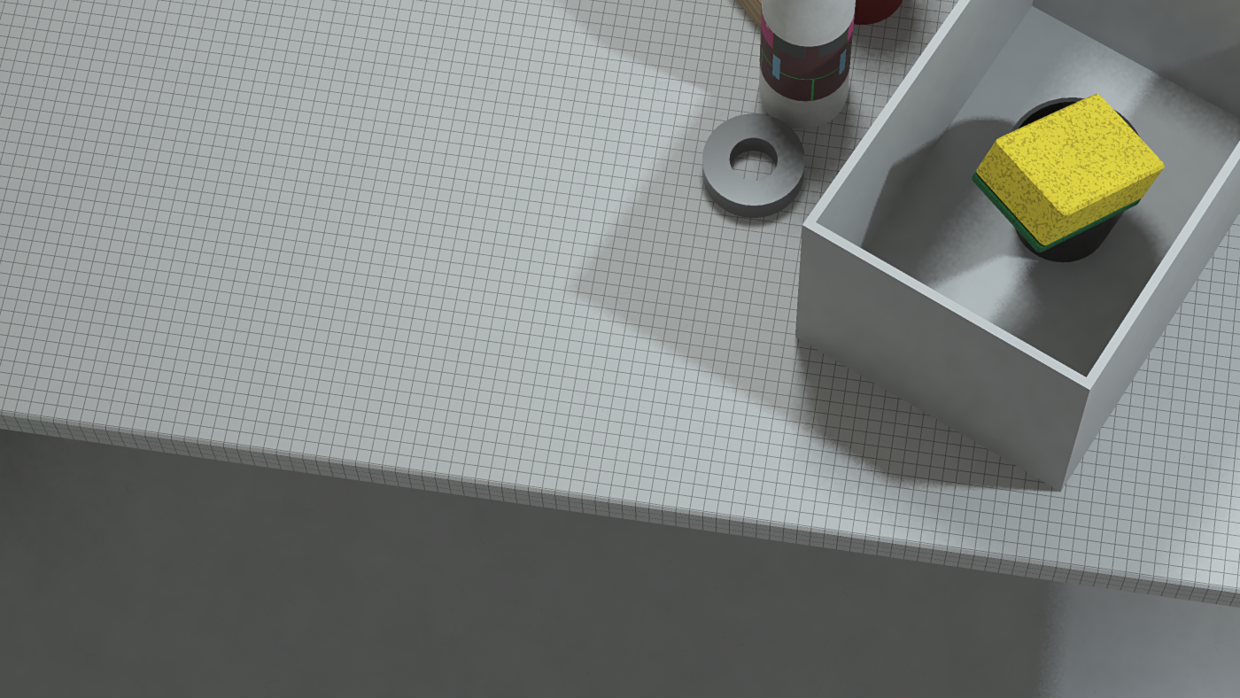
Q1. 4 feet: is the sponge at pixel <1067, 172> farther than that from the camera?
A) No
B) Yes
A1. B

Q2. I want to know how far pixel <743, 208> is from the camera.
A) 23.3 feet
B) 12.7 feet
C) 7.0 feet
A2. C

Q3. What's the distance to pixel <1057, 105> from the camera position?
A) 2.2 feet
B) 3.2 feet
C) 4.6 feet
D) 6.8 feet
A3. D

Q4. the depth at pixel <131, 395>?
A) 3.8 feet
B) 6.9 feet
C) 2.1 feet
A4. B

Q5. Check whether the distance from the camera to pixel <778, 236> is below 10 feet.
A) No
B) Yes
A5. B

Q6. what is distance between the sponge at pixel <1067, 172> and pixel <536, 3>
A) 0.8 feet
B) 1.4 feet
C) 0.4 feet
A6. B

